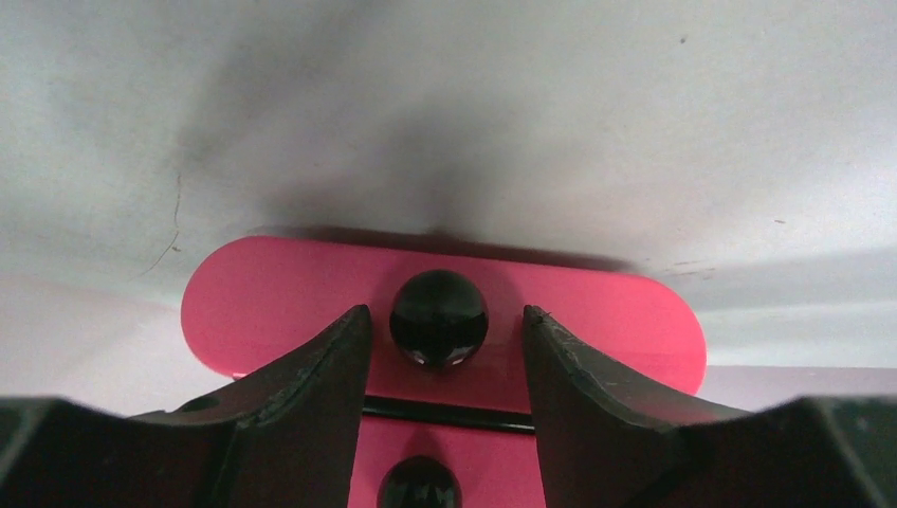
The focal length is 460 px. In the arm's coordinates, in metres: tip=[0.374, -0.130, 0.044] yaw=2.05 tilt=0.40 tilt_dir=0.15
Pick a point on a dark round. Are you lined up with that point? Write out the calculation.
Dark round: pixel (437, 318)
Where the gripper would land: (446, 309)
Error right in the picture ≈ -0.002 m
Error up in the picture ≈ 0.011 m
Picture right, in the arm's axes = (cos(yaw), sin(yaw)) = (cos(2.05), sin(2.05)) = (-0.461, 0.887)
Picture up, in the arm's axes = (-sin(yaw), cos(yaw)) = (-0.887, -0.461)
Move = error right * picture right + error up * picture up = -0.002 * (-0.461, 0.887) + 0.011 * (-0.887, -0.461) = (-0.009, -0.007) m
Goal = tip + move = (0.374, -0.130) + (-0.009, -0.007) = (0.365, -0.137) m
Distance to move = sqrt((-0.009)^2 + (-0.007)^2) = 0.011 m
Lined up (within 0.02 m)? 0.011 < 0.02, so yes
